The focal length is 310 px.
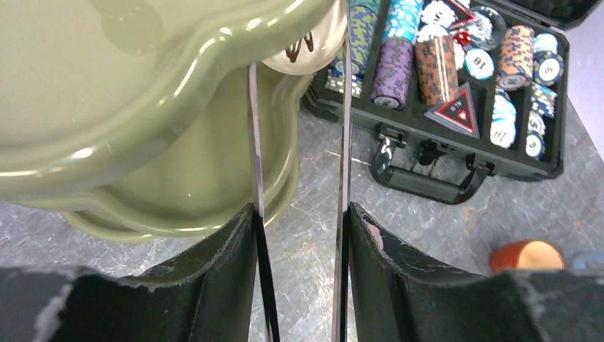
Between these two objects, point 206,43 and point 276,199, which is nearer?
point 206,43

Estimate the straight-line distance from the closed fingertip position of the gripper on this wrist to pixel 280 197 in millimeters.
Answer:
186

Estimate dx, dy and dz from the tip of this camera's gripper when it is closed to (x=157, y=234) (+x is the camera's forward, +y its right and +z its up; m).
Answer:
(0.031, -0.086, -0.018)

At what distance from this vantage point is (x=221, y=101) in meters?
0.205

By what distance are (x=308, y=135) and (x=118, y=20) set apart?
0.282 m

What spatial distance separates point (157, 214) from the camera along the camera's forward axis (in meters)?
0.183

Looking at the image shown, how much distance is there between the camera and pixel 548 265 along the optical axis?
34.4cm

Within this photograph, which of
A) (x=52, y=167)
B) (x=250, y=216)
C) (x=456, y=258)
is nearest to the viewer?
(x=52, y=167)

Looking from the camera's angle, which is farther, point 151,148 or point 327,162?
point 327,162

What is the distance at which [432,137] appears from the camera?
34.3 cm

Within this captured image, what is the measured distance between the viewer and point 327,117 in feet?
1.180

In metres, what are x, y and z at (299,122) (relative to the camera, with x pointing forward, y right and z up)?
(0.367, -0.009, 0.059)

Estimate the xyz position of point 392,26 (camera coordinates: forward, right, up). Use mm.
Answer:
(346, 96, 165)

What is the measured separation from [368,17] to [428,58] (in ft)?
0.263

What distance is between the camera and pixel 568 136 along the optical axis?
1.498 ft

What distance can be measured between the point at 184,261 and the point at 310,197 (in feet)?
0.903

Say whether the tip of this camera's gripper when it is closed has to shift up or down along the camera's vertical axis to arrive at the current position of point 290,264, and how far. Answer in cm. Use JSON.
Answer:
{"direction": "down", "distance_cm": 8.3}

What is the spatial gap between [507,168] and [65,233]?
0.490m

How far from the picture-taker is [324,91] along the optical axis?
322 mm

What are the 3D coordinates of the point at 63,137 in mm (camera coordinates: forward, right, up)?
(80, -64, 9)

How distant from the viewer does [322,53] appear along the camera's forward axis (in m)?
0.159

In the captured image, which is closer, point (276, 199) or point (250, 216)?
point (250, 216)

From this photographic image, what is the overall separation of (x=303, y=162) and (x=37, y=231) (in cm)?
27.2

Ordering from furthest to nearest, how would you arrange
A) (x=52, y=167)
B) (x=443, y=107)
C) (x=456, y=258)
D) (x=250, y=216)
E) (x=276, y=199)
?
(x=456, y=258)
(x=443, y=107)
(x=276, y=199)
(x=250, y=216)
(x=52, y=167)

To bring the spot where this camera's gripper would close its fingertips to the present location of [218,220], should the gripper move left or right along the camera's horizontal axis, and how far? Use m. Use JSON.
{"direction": "left", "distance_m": 0.052}

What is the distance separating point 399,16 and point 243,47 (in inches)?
12.25

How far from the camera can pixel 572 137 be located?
45.8 centimetres
